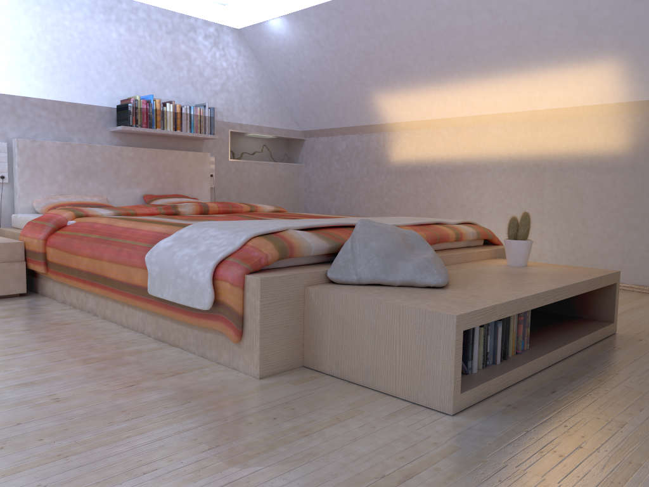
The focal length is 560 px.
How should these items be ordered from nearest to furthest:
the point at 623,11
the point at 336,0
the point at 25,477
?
the point at 25,477 < the point at 623,11 < the point at 336,0

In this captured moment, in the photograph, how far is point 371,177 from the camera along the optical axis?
5548 millimetres

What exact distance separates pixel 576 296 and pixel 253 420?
192 centimetres

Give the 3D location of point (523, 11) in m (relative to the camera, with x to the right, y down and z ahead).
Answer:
(1.34, -1.56, 3.78)

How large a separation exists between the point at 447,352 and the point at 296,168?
463cm

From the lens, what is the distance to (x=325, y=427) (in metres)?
1.57

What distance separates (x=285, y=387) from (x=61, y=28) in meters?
3.69

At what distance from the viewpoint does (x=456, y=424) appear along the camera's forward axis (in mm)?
1614

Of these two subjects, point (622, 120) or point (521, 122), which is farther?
point (521, 122)

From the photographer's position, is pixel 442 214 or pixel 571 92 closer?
pixel 571 92

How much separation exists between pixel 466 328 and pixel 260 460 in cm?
72

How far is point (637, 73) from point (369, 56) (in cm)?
207

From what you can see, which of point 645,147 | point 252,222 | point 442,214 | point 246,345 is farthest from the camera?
point 442,214

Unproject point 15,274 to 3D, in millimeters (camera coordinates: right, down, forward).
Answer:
(-1812, 180, 3296)

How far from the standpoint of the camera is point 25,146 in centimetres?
406

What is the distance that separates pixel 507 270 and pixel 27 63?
3.68 m

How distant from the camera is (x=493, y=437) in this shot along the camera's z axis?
1534 mm

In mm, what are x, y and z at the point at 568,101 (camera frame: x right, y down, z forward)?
(1780, -1032, 4094)

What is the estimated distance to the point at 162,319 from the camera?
2.41 meters

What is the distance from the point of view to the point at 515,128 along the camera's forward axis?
449 cm

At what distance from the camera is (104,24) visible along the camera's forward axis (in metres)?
4.50

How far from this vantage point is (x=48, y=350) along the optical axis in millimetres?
2253

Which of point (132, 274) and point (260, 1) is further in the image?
point (260, 1)
